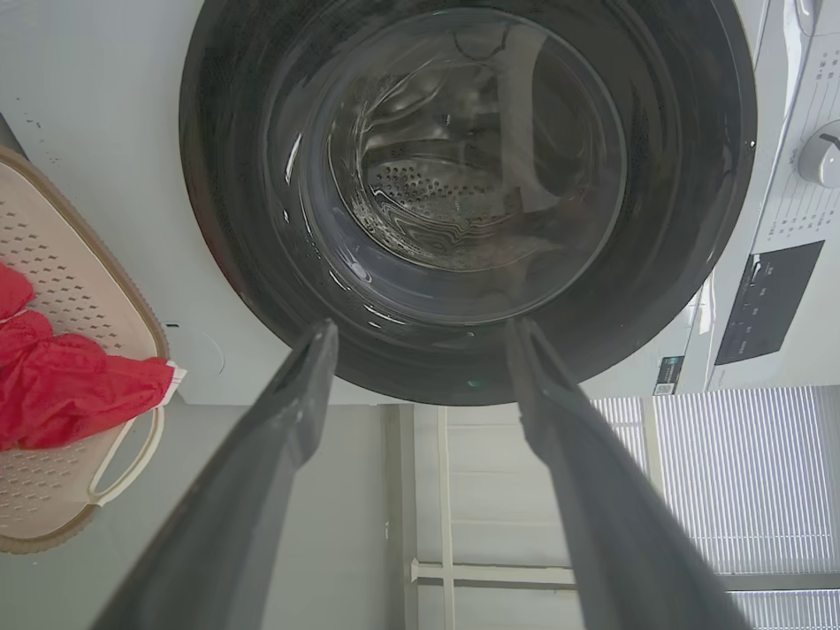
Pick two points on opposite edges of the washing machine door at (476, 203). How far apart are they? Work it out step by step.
Actual size ≈ 49.9 cm
Opposite edges: (191, 203), (742, 203)
Apparent size = 742 − 191 = 551 px
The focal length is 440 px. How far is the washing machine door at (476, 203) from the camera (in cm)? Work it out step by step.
Depth = focal length × actual size ÷ apparent size = 440 × 49.9 ÷ 551 = 39.8 cm
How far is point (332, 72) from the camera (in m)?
0.388
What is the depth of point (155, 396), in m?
0.449
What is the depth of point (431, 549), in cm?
180.3
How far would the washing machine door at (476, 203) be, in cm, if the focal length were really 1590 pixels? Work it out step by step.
Depth = focal length × actual size ÷ apparent size = 1590 × 49.9 ÷ 551 = 144.0 cm
